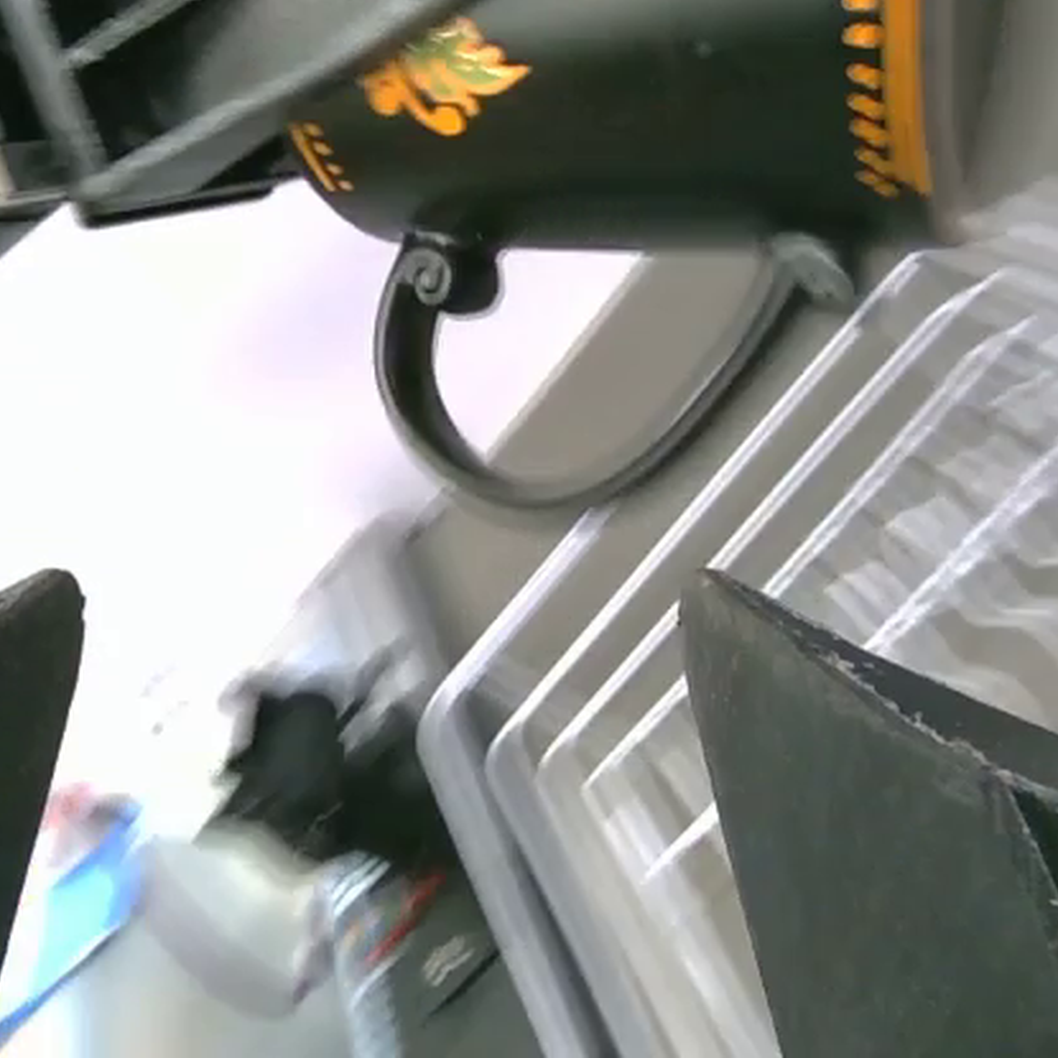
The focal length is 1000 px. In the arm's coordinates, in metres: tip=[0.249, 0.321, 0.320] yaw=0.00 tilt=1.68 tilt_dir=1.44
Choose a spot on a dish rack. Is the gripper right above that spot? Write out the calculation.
Dish rack: pixel (980, 490)
Where the gripper would land: right of the image
Gap right in the image ≈ 0.033 m (as if seen from straight overhead; perspective puts the point's pixel left of the landing spot)
Gap up in the image ≈ 0.209 m
Image right, in the arm's axes = (cos(yaw), sin(yaw)) = (cos(0.00), sin(0.00)) = (1.000, 0.000)
Image up, in the arm's axes = (-sin(yaw), cos(yaw)) = (0.000, 1.000)
Move = gap right * image right + gap up * image up = 0.033 * (1.000, 0.000) + 0.209 * (0.000, 1.000) = (0.033, 0.209) m
New position = tip + move = (0.249, 0.321) + (0.033, 0.209) = (0.282, 0.530) m
Length of the move = sqrt(0.033^2 + 0.209^2) = 0.212 m
Lined up (within 0.02 m)? 0.212 >= 0.02, so no
